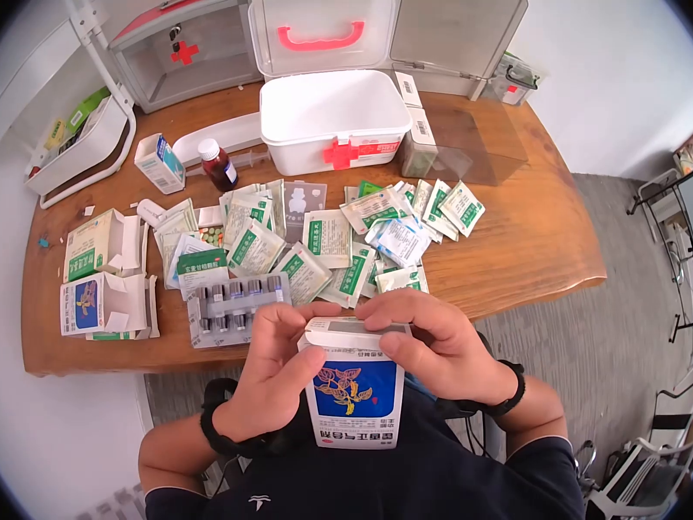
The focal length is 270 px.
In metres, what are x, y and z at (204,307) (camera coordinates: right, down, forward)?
(-0.184, 0.062, 0.307)

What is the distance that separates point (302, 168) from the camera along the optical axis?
373 mm

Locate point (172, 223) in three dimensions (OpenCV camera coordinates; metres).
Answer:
(-0.276, -0.058, 0.354)

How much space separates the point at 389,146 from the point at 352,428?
0.367 meters

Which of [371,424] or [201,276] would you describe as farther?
[201,276]

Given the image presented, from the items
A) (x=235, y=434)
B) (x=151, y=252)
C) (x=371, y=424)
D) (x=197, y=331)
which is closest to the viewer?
(x=235, y=434)

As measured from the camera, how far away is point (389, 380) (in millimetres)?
207

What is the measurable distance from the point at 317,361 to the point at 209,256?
0.255 m

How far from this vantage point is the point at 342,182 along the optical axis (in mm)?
420

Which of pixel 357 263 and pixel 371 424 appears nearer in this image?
pixel 371 424

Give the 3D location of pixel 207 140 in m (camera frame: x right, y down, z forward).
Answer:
(-0.195, -0.166, 0.307)

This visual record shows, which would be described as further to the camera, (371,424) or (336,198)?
(336,198)

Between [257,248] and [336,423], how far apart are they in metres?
0.244

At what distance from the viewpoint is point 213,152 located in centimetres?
31.6

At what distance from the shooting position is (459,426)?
3.004ft

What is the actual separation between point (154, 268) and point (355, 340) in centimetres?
35.9

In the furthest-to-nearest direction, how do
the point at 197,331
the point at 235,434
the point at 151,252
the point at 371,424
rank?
the point at 151,252, the point at 197,331, the point at 371,424, the point at 235,434

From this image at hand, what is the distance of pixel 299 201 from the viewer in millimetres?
386

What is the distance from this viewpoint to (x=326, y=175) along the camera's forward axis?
0.422m

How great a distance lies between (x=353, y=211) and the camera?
0.368m

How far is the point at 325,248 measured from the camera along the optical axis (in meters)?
0.359

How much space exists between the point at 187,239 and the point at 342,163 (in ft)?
0.853

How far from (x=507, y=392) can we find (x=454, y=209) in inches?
11.49
